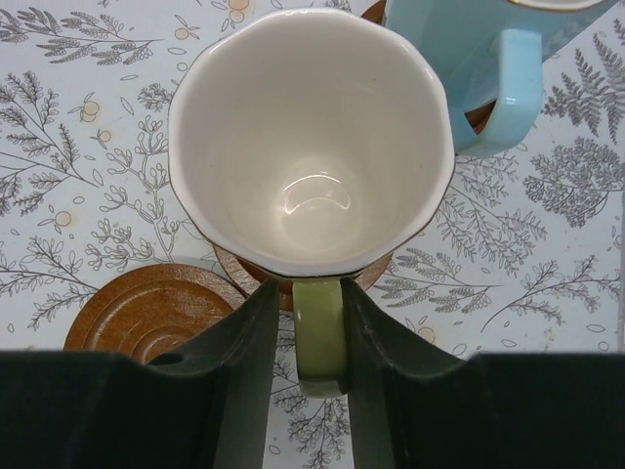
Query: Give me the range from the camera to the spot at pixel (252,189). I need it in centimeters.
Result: About 15.3 centimeters.
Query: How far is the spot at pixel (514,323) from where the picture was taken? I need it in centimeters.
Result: That's 22.8 centimeters.
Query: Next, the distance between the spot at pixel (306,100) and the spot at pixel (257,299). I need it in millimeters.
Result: 74 millimeters
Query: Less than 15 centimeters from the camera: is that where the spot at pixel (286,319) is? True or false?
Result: false
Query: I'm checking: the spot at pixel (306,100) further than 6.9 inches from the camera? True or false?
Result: false
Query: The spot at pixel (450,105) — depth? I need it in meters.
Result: 0.185 meters or so.
